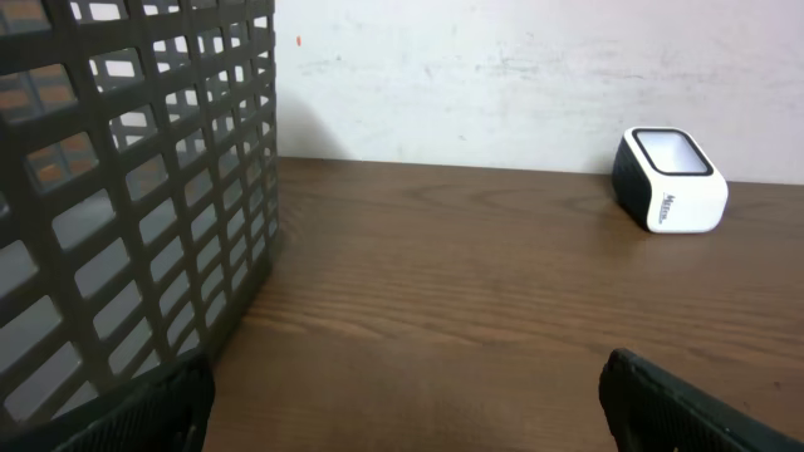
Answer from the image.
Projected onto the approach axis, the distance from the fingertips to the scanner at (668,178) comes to 33.7 centimeters.
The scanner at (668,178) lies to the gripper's right.
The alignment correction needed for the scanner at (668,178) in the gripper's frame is 27.9 centimeters to the right and 7.1 centimeters down.
